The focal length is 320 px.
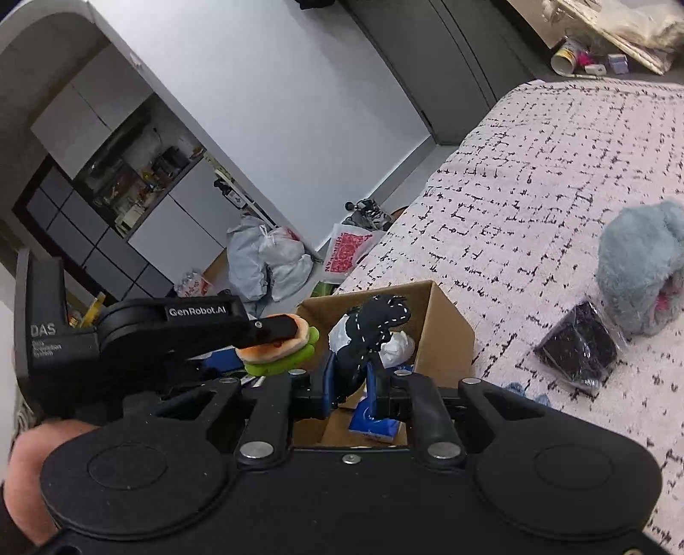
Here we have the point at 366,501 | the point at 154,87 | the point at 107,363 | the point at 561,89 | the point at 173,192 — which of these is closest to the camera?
the point at 366,501

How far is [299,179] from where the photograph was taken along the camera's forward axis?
4.273 ft

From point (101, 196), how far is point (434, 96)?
2.63 meters

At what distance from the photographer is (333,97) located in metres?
1.26

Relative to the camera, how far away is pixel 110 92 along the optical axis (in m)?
1.57

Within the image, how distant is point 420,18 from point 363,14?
323mm

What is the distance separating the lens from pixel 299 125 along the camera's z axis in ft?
4.03

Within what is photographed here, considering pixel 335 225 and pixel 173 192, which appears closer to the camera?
pixel 335 225

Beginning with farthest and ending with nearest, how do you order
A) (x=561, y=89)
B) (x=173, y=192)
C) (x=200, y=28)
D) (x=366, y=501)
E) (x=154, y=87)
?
(x=173, y=192) → (x=154, y=87) → (x=200, y=28) → (x=561, y=89) → (x=366, y=501)

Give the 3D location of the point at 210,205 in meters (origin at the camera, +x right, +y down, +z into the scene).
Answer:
(-1.066, -0.583, 2.213)

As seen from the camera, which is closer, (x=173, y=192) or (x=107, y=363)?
(x=107, y=363)

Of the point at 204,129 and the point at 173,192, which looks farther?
the point at 173,192

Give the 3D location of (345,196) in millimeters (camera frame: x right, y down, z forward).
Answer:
(-26, -394, 1439)

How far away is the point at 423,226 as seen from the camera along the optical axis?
42.3 centimetres

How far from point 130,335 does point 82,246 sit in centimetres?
305.9

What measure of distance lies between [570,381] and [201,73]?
138.8 centimetres

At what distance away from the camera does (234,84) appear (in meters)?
1.03

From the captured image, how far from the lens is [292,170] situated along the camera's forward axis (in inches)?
50.31

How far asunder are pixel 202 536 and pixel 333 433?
288mm

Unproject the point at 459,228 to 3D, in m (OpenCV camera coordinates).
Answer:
(0.137, -0.067, 0.385)

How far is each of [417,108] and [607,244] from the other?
1.59m

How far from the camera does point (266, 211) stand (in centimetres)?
143.8

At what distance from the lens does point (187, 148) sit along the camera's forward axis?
2.14m
